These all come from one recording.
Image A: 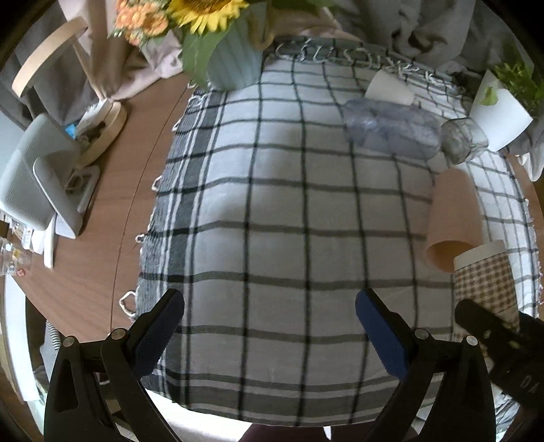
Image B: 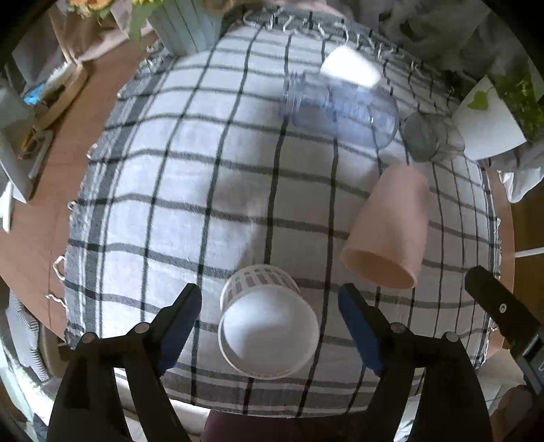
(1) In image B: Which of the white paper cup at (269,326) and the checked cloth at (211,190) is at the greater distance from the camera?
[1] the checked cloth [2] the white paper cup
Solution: 1
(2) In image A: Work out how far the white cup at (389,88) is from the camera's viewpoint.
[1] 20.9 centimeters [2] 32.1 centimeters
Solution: 1
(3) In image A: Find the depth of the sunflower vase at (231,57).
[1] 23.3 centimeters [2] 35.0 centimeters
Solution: 1
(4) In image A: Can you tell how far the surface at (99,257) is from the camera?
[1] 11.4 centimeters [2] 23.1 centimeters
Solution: 2
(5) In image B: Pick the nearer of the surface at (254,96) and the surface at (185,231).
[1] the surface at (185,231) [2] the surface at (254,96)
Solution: 1
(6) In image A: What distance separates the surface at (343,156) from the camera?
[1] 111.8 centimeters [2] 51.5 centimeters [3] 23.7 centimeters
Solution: 3
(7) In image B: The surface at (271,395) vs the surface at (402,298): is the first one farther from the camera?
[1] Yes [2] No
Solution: 2
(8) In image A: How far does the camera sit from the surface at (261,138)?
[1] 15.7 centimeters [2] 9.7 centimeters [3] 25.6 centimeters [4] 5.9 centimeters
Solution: 3
